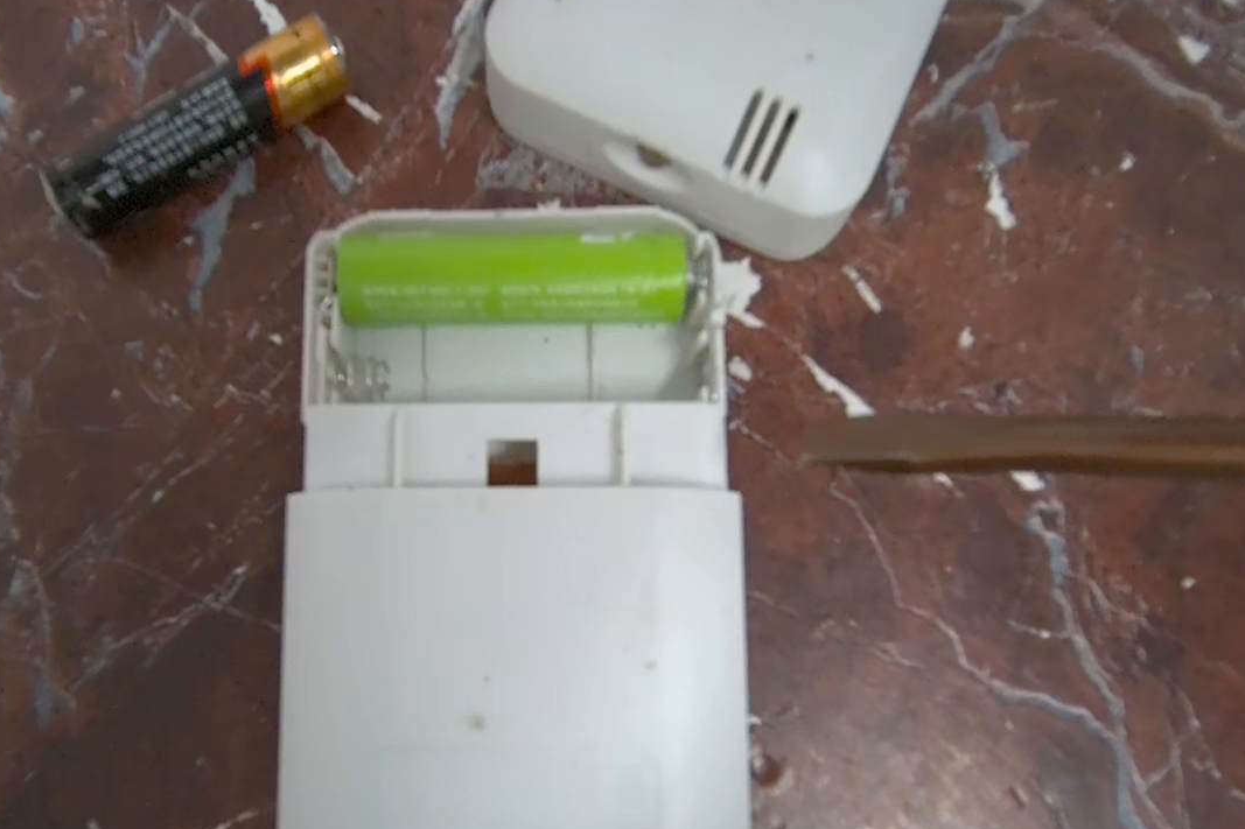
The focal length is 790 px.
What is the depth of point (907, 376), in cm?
10.9
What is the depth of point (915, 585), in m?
0.105
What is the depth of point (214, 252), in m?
0.112
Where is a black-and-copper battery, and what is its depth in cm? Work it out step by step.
Location: (237, 106)
Edge pixels: (61, 212), (340, 45)
Size in the image = sqrt((340 - 61)**2 + (212 - 45)**2) = 325 px
Physical size ~ 4.3 cm
Depth = focal length * physical size / size in the image = 790 * 4.3 / 325 = 10.5 cm
